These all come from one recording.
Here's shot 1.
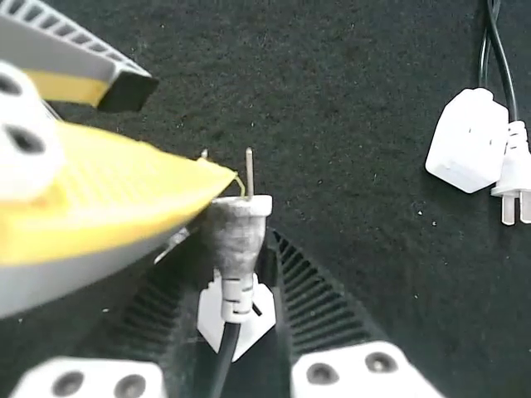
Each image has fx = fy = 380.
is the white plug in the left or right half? right
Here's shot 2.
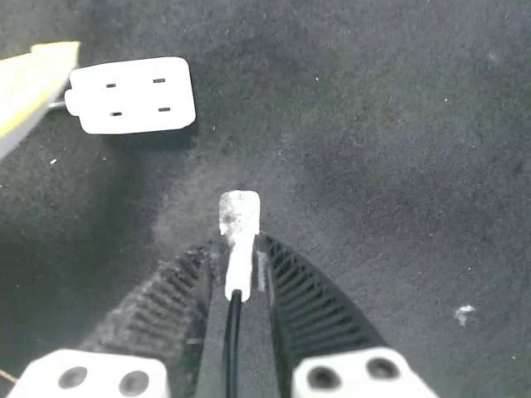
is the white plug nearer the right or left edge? left
